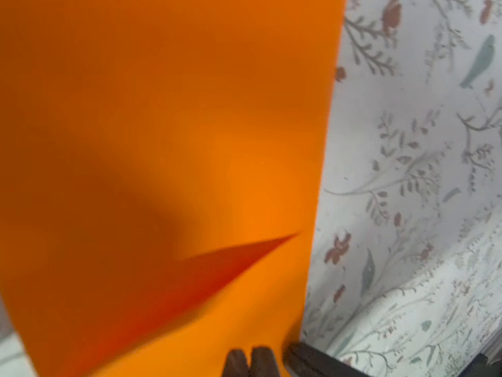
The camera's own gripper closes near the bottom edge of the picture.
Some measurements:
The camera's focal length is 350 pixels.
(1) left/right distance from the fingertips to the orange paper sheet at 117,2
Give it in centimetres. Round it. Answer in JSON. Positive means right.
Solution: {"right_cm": -3}
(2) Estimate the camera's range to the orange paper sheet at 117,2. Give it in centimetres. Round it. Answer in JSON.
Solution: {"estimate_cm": 7}
